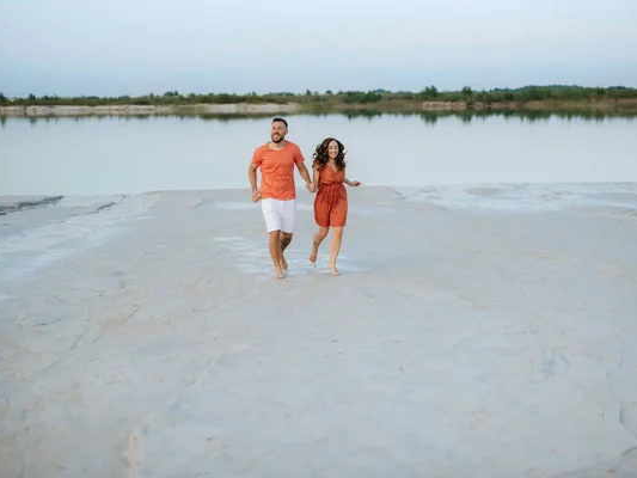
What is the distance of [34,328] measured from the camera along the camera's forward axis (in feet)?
20.5

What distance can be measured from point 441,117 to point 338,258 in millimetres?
48114

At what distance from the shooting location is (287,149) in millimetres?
7887

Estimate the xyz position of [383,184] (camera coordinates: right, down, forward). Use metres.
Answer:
(1.65, -1.39, 19.30)

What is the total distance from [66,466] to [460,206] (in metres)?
10.8

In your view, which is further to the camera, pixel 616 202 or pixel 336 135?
pixel 336 135

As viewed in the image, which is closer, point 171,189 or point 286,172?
point 286,172

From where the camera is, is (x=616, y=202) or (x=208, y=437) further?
(x=616, y=202)

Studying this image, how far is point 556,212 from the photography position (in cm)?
1284

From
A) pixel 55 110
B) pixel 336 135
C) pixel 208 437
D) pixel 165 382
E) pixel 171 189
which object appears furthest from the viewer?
pixel 55 110

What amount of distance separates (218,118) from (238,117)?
11.1ft

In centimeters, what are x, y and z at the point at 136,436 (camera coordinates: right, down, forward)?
(-101, 110, 422)

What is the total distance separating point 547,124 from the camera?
42.7 meters

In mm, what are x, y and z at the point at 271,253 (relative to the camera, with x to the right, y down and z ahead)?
(-487, 156, 7933)

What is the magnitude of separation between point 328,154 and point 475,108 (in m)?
72.1

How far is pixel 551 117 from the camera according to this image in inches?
2014

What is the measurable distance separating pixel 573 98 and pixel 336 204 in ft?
224

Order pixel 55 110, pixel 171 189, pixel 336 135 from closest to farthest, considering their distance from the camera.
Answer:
pixel 171 189
pixel 336 135
pixel 55 110

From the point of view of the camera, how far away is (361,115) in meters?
61.4

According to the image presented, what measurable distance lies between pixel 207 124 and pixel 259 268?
132 feet

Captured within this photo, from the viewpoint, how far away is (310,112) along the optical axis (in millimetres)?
68466

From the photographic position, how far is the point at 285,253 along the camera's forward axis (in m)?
9.50

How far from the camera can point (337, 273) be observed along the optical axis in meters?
8.13
